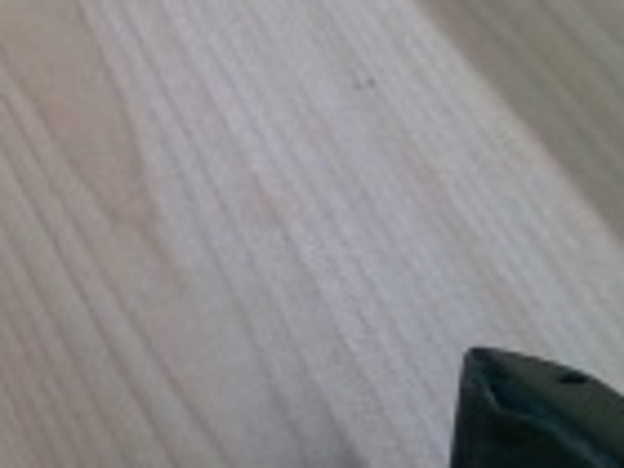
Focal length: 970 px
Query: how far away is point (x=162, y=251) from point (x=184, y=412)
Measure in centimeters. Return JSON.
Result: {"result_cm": 2.2}
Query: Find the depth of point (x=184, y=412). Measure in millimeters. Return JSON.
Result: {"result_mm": 115}
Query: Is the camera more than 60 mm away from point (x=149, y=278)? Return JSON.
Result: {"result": true}
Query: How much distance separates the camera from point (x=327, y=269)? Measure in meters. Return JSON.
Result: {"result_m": 0.128}
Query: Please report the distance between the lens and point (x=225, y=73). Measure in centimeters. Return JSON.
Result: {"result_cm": 14.0}
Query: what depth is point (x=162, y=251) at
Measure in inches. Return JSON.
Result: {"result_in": 4.9}
